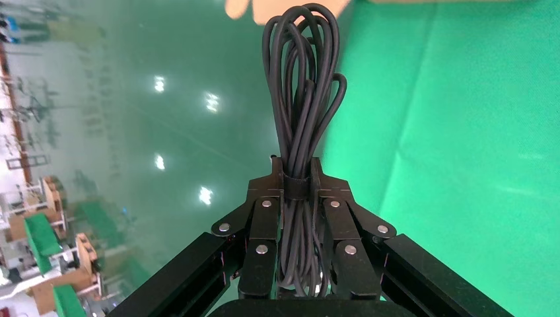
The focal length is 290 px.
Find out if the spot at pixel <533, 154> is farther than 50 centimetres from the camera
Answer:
no
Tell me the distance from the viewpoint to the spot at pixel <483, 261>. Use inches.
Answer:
about 14.2 inches
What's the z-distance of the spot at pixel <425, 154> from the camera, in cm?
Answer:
about 37.6 centimetres
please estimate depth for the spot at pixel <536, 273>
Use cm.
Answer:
about 32.8 centimetres
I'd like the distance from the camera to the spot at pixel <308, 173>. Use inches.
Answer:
about 6.2 inches
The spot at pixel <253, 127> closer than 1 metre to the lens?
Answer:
yes
